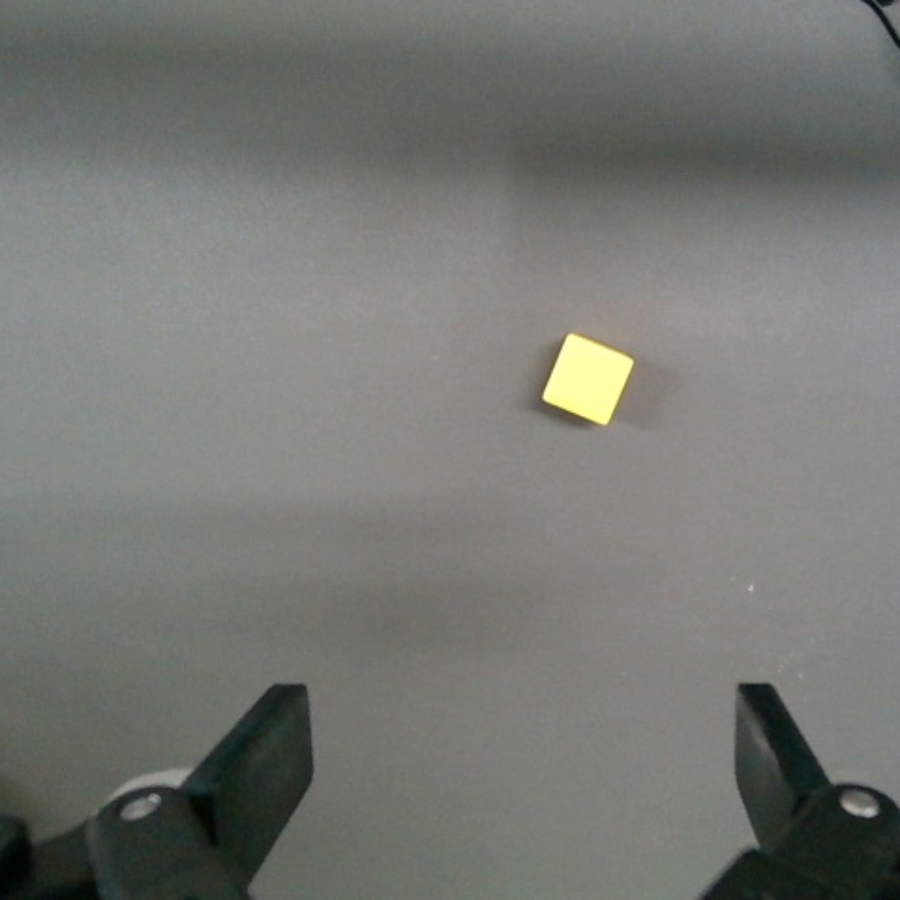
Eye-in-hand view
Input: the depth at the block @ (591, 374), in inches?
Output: The camera is 20.1 in from the block @ (591, 374).
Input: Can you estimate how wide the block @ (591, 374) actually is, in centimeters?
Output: Maybe 5.0 cm.
